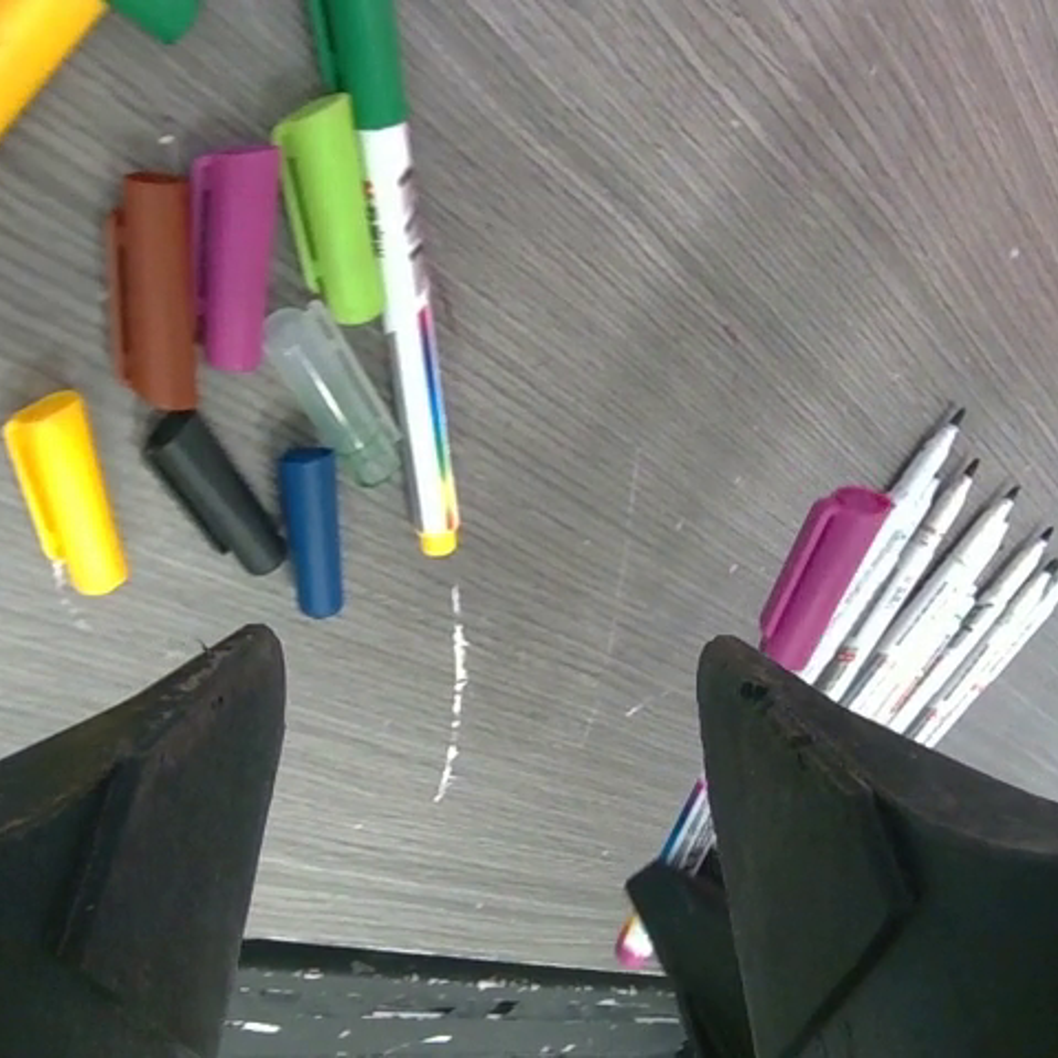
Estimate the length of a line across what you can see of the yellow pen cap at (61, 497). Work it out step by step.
True span ≈ 1.5 cm
Endpoints: (28, 506), (103, 487)
Span in the image = √((103 - 28)² + (506 - 487)²) = 77 px
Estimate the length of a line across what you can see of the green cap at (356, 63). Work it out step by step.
True span ≈ 1.4 cm
Endpoints: (321, 67), (400, 59)
Span in the image = √((400 - 321)² + (67 - 59)²) = 79 px
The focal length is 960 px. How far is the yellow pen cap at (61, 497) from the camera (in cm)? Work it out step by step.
Depth = focal length · true span / span in the image = 960 · 1.5 / 77 = 18.7 cm
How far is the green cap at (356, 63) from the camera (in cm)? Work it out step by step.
Depth = focal length · true span / span in the image = 960 · 1.4 / 79 = 17.0 cm
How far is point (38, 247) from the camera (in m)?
0.164
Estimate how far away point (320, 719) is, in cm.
25.3
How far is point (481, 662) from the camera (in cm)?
27.2
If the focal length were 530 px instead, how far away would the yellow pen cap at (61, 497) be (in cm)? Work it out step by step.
Depth = focal length · true span / span in the image = 530 · 1.5 / 77 = 10.3 cm
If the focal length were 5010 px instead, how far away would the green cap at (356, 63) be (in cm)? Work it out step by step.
Depth = focal length · true span / span in the image = 5010 · 1.4 / 79 = 88.8 cm
